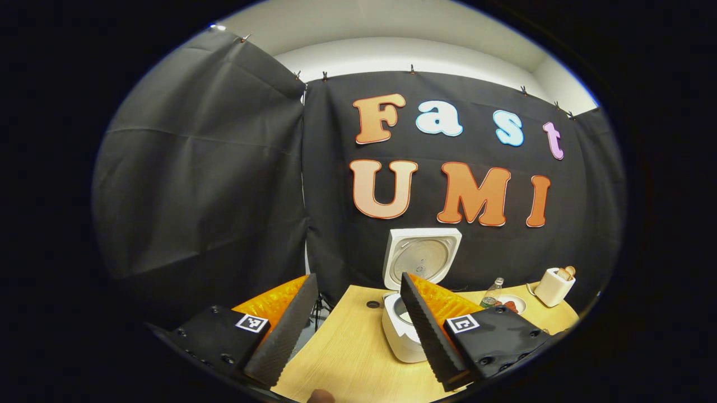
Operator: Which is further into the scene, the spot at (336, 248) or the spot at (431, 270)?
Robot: The spot at (336, 248).
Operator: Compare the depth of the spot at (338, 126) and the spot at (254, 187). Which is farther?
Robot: The spot at (338, 126).
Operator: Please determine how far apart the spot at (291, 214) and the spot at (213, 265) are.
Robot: 51.0 cm.
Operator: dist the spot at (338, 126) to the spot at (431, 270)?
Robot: 88.6 cm.
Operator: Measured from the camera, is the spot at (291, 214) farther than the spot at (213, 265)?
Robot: Yes.
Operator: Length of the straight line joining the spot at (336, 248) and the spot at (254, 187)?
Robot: 59.3 cm.
